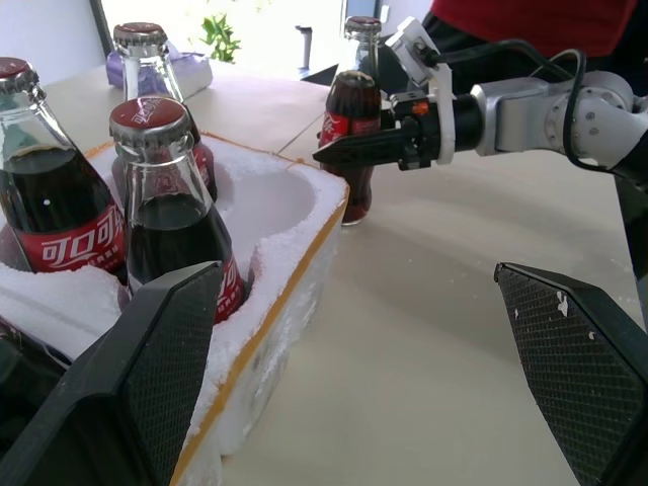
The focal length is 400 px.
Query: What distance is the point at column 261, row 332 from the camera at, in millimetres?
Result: 181 mm
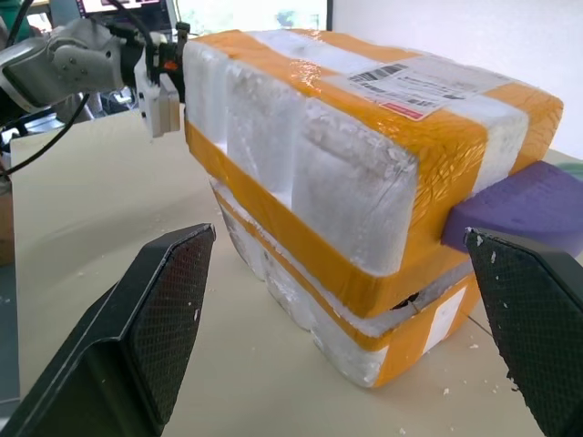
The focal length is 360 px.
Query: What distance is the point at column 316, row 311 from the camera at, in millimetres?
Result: 290 mm
